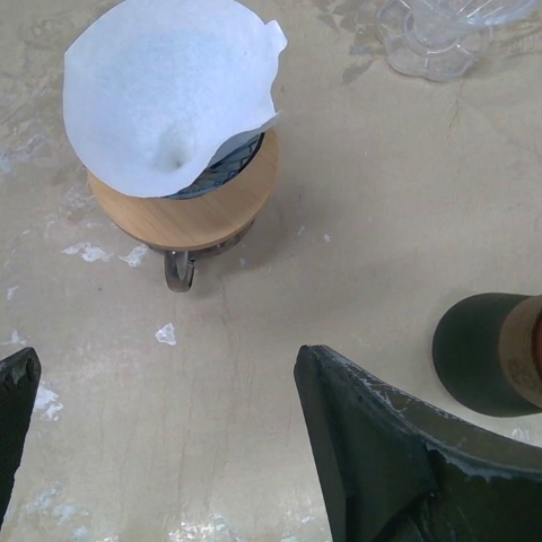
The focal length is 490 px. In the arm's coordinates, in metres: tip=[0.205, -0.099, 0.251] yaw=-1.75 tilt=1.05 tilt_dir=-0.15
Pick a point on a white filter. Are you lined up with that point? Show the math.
White filter: pixel (173, 59)
Where the gripper would land if lowered vertically: (205, 373)
Gap right in the image ≈ -0.012 m
Gap up in the image ≈ 0.162 m
Image right, in the arm's axes = (cos(yaw), sin(yaw)) = (cos(-1.75), sin(-1.75)) = (-0.178, -0.984)
Image up, in the arm's axes = (-sin(yaw), cos(yaw)) = (0.984, -0.178)
Move = gap right × image right + gap up × image up = -0.012 × (-0.178, -0.984) + 0.162 × (0.984, -0.178) = (0.162, -0.017) m
New position = tip + move = (0.205, -0.099) + (0.162, -0.017) = (0.367, -0.116) m
Distance to move = √(0.162² + (-0.017)²) = 0.163 m
Lined up (within 0.02 m)? 0.163 ≥ 0.02, so no
